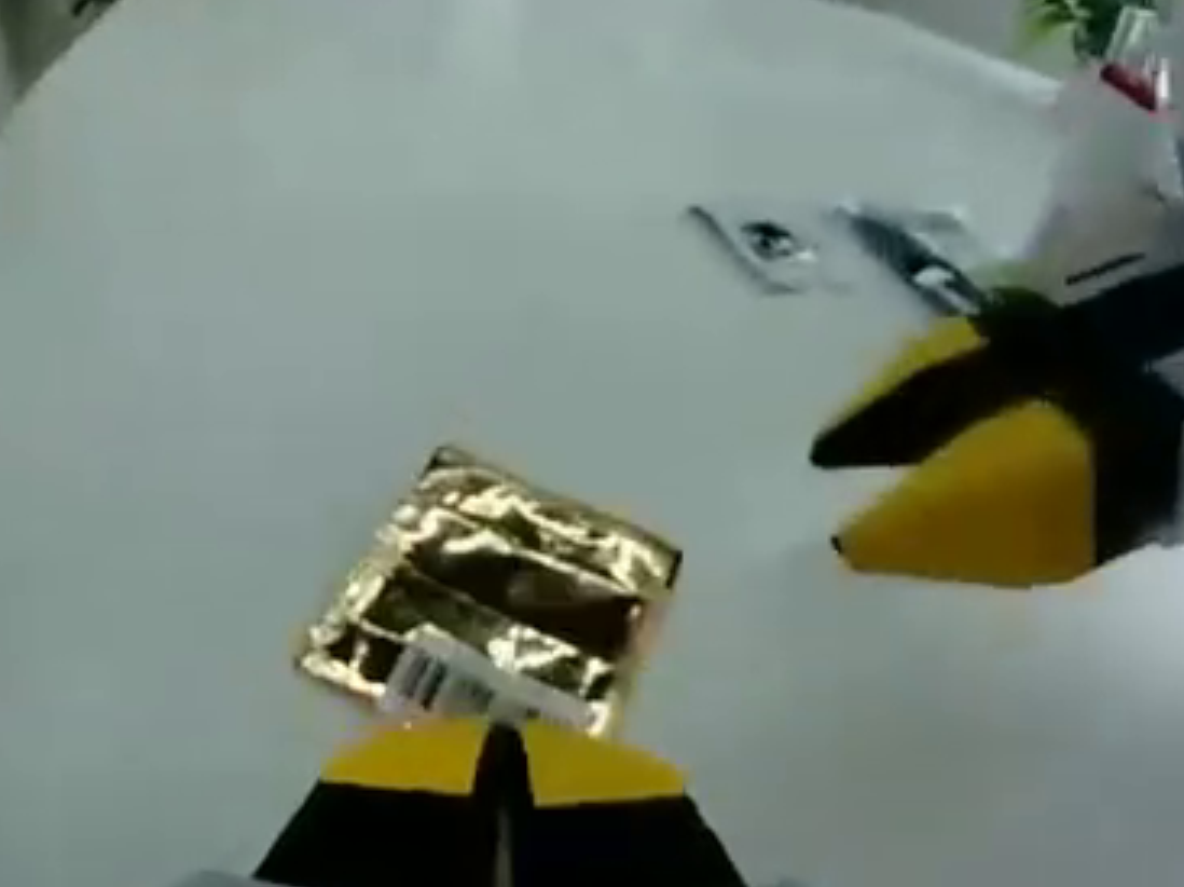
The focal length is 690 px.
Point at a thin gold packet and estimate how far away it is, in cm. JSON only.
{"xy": [545, 584], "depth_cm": 14.4}
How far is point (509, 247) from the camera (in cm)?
24.1
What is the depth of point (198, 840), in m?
0.098
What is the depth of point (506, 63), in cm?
40.7
